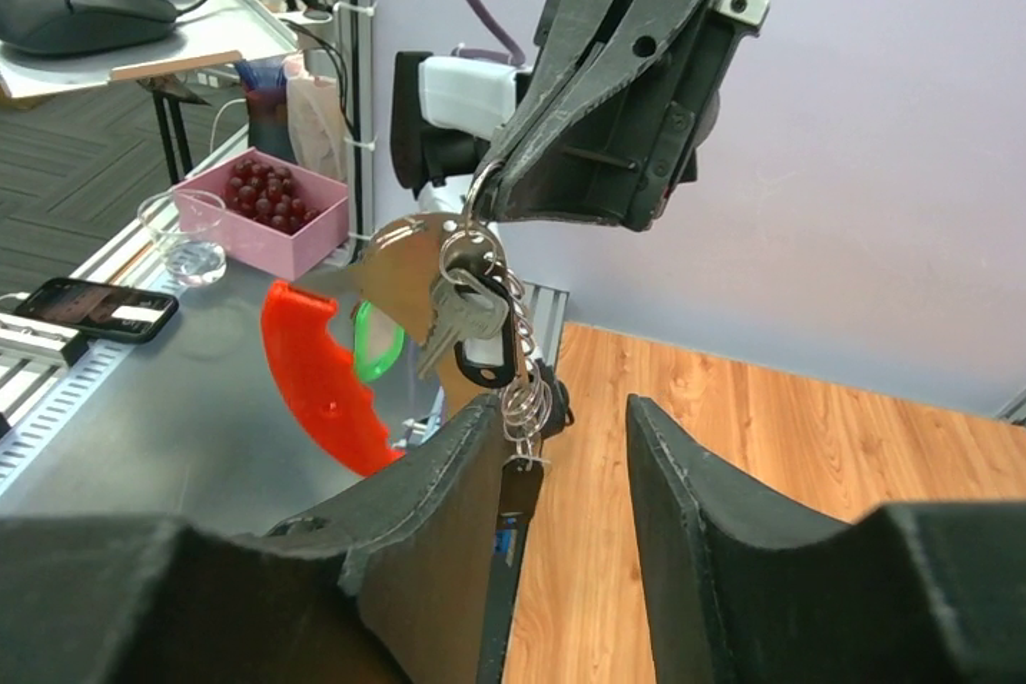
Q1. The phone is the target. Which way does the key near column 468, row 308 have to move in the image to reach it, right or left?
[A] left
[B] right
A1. [A] left

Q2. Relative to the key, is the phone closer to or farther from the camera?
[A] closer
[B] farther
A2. [B] farther

